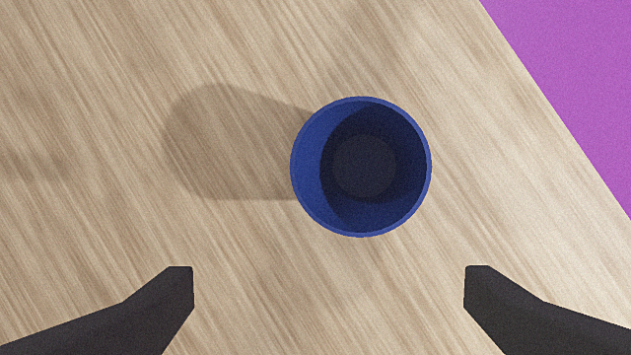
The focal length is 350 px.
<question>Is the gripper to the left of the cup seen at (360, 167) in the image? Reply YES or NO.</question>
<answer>YES</answer>
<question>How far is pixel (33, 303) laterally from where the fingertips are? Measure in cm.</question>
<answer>30.9 cm to the left, approximately.</answer>
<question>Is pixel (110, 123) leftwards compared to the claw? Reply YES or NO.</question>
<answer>YES</answer>
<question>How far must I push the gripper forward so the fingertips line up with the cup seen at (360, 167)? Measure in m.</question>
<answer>Approximately 0.202 m.</answer>
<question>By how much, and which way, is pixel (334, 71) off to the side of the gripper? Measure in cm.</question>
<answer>1.4 cm to the right.</answer>
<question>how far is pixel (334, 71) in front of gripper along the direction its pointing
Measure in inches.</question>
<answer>8.6 in from the fingertips.</answer>
